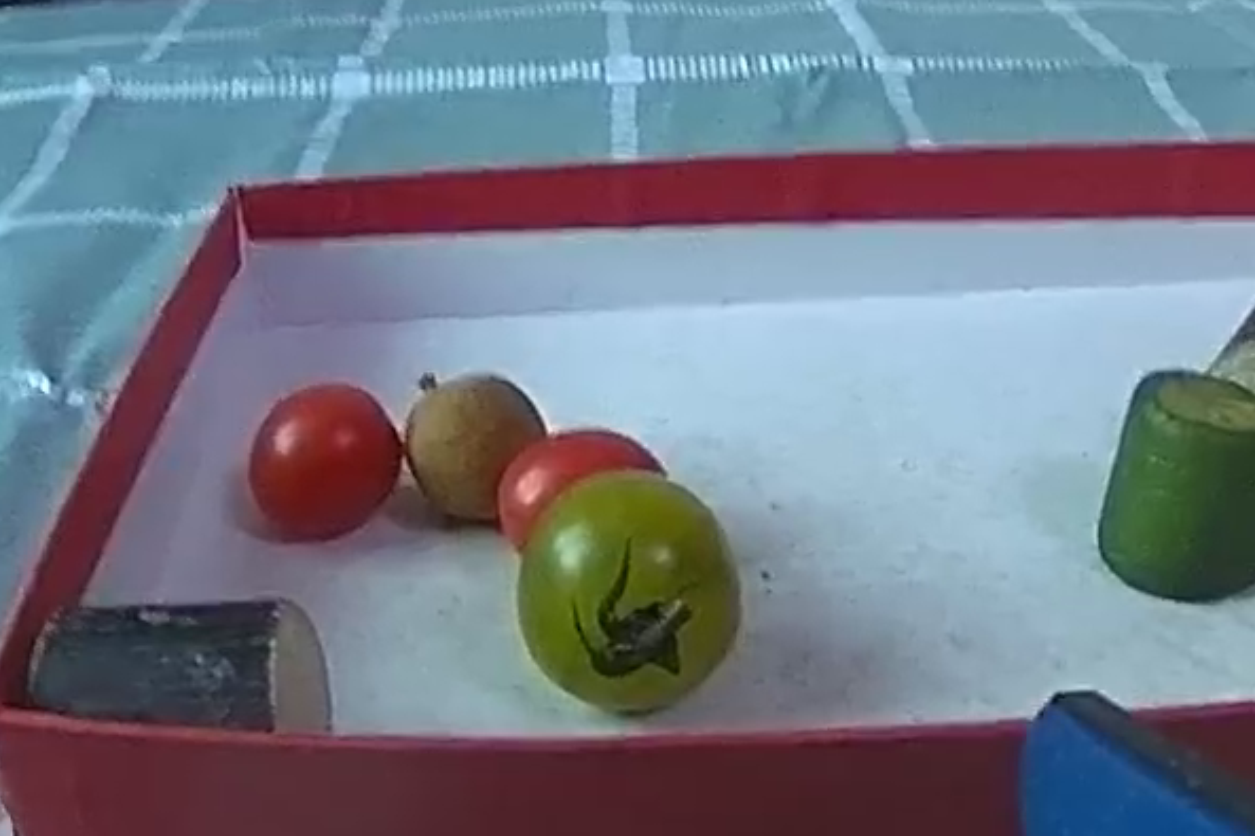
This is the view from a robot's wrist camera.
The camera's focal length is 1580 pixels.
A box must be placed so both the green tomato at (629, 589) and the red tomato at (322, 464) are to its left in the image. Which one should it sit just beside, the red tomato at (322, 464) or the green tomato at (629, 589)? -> the green tomato
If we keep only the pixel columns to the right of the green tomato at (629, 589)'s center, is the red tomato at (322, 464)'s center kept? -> no
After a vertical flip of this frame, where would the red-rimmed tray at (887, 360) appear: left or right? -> right
